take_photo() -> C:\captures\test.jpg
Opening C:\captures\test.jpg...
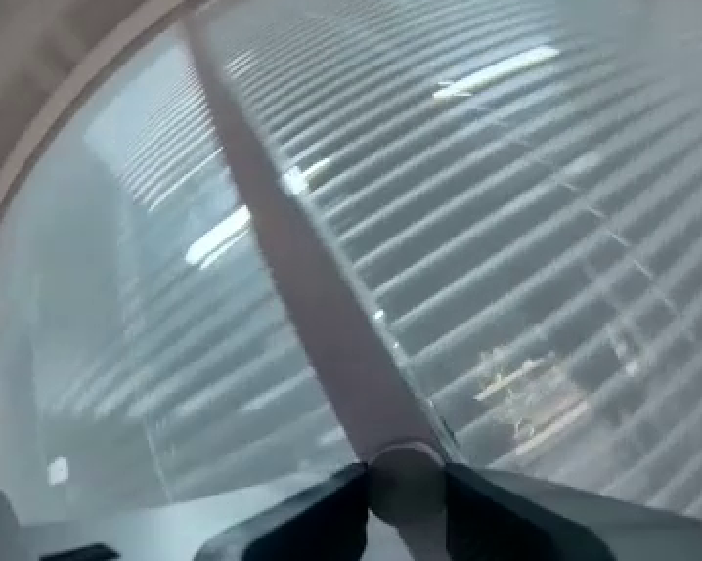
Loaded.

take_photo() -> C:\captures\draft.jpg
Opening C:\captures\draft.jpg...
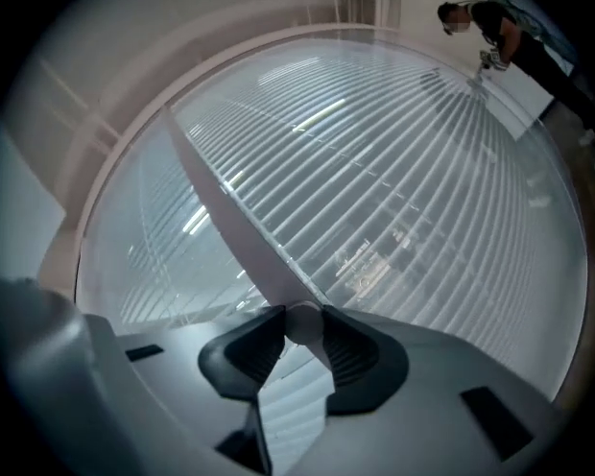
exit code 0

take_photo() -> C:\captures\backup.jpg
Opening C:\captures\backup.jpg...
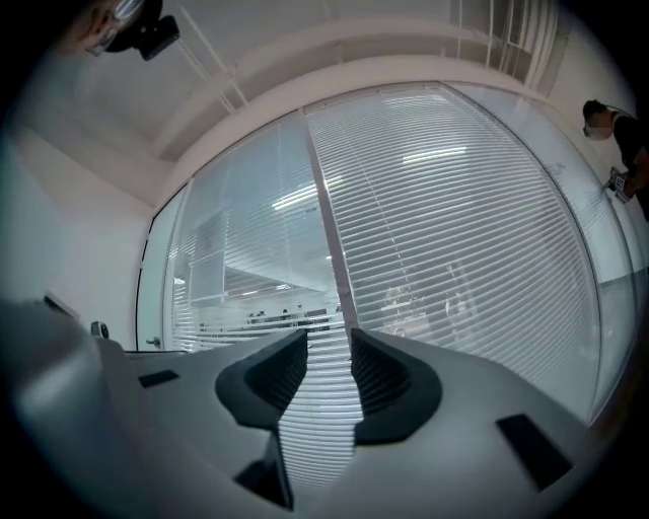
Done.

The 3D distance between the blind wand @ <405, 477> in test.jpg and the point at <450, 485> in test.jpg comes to 18 mm.
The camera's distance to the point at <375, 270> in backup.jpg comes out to 371 mm.
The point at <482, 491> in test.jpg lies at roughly 66 mm from the camera.
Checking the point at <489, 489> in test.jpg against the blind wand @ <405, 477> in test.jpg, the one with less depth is the point at <489, 489> in test.jpg.
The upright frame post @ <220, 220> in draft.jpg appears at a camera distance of 139 mm.
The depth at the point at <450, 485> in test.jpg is 83 mm.
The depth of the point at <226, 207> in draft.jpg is 142 mm.
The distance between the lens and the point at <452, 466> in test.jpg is 87 mm.
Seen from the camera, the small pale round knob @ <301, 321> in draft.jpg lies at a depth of 107 mm.
